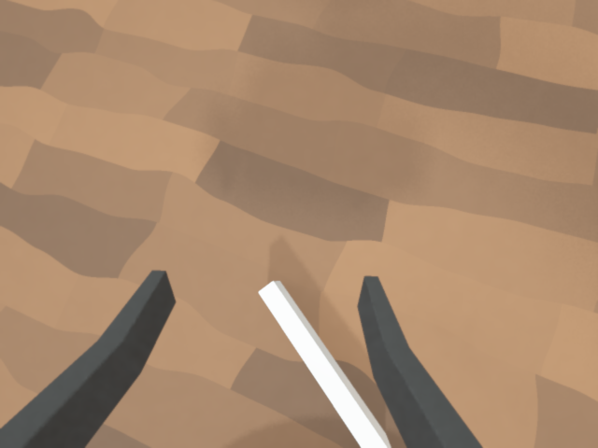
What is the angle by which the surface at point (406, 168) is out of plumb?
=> 90 deg.
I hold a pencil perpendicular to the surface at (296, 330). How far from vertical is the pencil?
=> 0 deg.
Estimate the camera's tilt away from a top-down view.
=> 13 deg.
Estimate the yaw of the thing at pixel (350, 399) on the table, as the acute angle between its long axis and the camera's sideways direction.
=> 54 deg.
